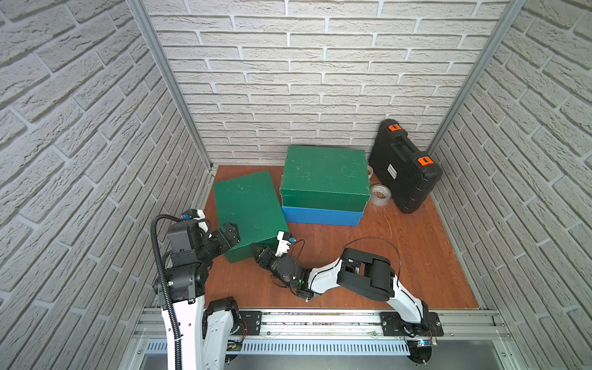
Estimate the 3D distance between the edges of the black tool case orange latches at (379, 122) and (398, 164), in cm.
22.1
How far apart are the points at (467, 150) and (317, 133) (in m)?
0.657
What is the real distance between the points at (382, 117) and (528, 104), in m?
0.496
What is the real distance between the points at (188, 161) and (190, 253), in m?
0.725
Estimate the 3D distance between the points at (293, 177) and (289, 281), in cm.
37.6
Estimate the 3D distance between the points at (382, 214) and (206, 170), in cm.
97.3
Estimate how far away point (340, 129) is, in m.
1.107
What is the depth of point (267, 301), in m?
0.804
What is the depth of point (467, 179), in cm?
92.7
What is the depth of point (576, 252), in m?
0.554
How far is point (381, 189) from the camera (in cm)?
110.3
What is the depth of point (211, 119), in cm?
105.8
